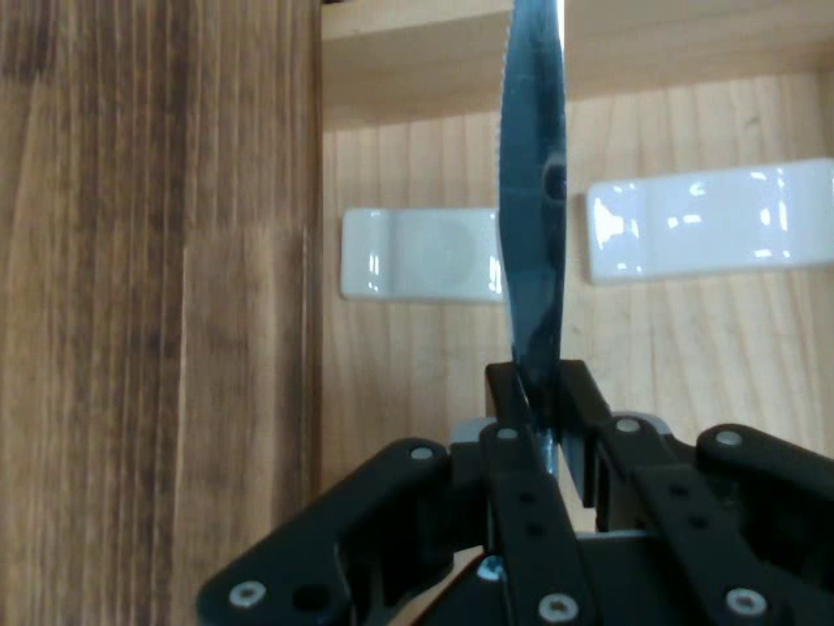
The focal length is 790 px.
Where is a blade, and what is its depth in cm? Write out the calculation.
Location: (534, 146)
Edges: (499, 215), (564, 215)
Apparent size = 564 - 499 = 65 px
True size ≈ 1.4 cm
Depth = focal length * true size / apparent size = 790 * 1.4 / 65 = 17.0 cm
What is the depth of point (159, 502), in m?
0.281
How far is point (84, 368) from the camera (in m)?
0.299
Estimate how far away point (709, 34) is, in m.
0.323
